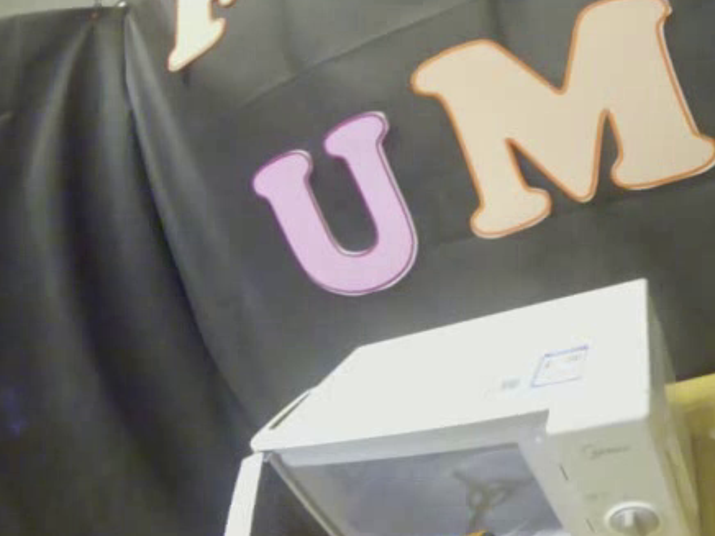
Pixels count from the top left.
What's the extra depth of the point at (220,151) beyond the white microwave at (492,400), in m?
Approx. 0.53 m.
The point at (338,436) and the point at (443,140): how much farther off is the second one, in m?
Approx. 0.26 m.
How far off is the point at (459,130) from whoever took this picture, in m?
Approx. 0.71 m.
Which is nearer in depth, the point at (633,46) or the point at (707,525)?
The point at (707,525).
What is the depth value of the point at (478,436), in m?
Approx. 0.39 m.
Compute the norm of the vector from the point at (220,151) to the white microwave at (492,400). I need it in m.
Approx. 0.74 m.
